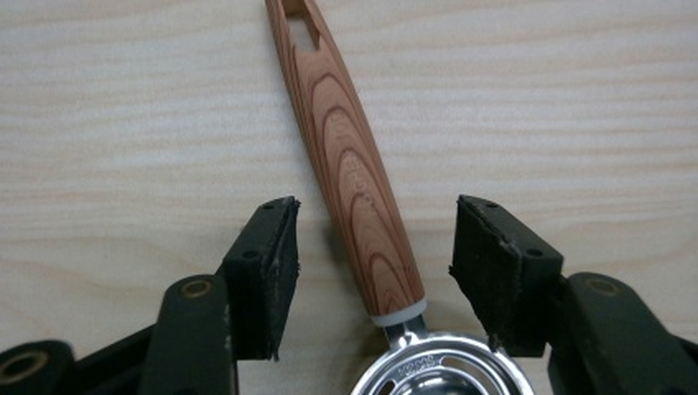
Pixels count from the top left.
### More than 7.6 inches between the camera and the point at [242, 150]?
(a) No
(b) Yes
a

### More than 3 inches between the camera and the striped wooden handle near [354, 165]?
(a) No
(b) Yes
b

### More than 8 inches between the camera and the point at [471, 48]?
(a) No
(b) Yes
a

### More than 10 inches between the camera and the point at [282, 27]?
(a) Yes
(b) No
b

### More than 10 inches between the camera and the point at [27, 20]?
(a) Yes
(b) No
b

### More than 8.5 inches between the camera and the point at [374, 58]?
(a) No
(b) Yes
a

